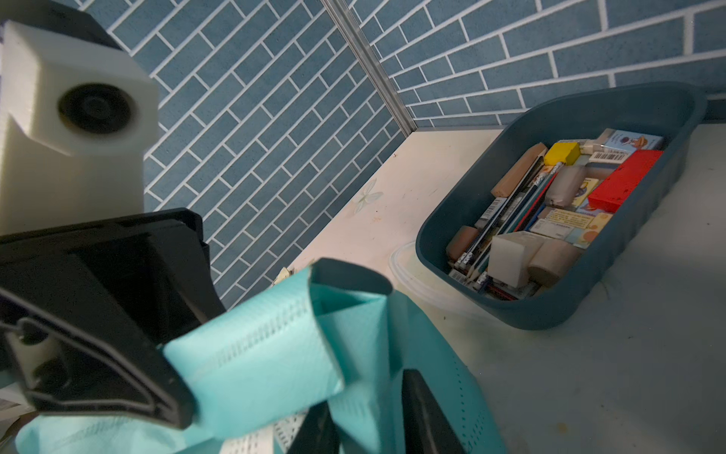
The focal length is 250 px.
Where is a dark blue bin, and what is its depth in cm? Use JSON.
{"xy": [661, 109], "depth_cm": 24.0}
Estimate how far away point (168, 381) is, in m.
0.074
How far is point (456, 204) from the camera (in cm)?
32.4
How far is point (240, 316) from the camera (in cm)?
6.6
